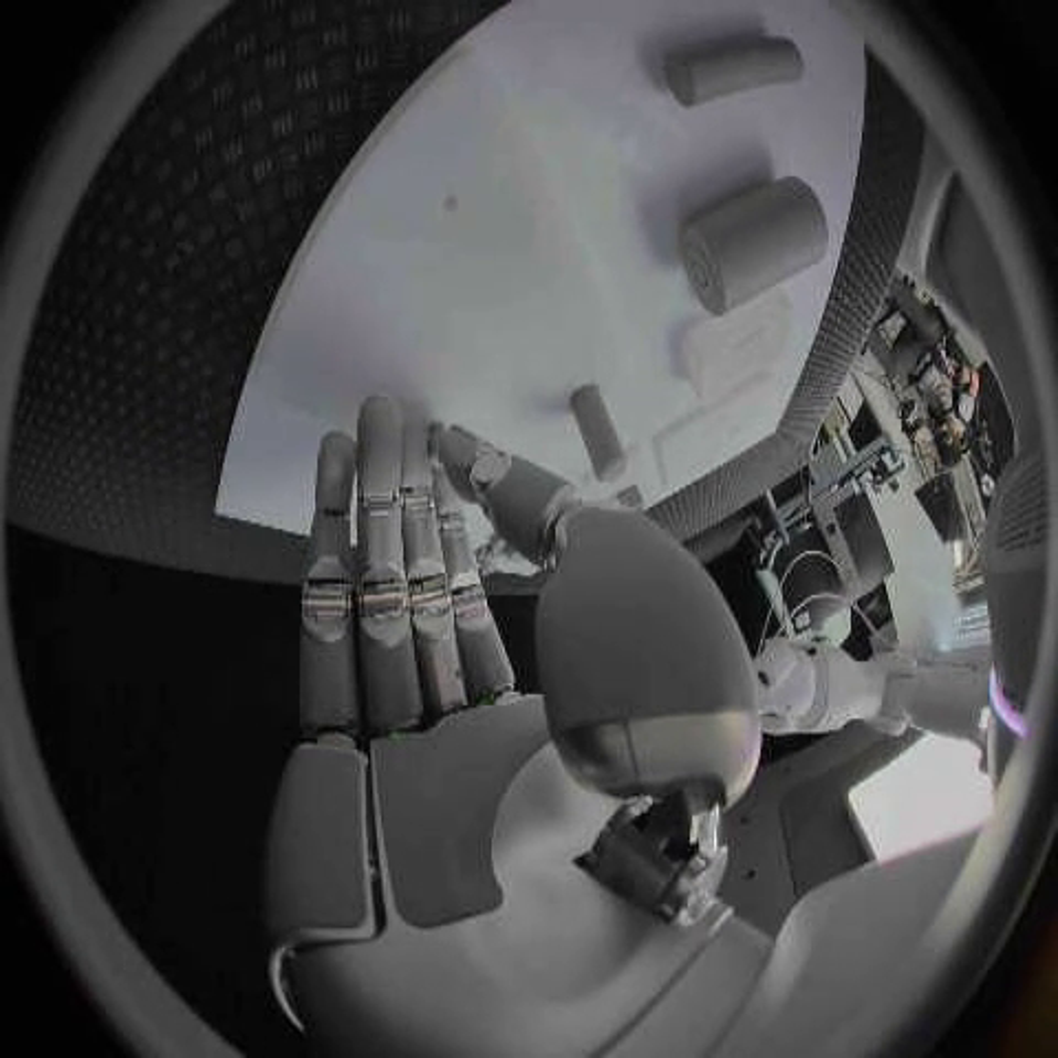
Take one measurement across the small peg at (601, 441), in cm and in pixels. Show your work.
Physical span ≈ 4.0 cm
Opposite edges: (581, 386), (614, 477)
Span in the image = sqrt((614 - 581)^2 + (477 - 386)^2) = 97 px
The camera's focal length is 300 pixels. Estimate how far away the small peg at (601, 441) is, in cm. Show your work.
Distance = focal length * physical span / span in the image = 300 * 4.0 / 97 = 12.4 cm
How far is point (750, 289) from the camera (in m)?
0.079
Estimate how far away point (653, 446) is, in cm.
22.9
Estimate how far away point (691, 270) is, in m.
0.091
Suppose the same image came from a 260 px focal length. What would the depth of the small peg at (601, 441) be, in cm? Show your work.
Distance = focal length * physical span / span in the image = 260 * 4.0 / 97 = 10.7 cm
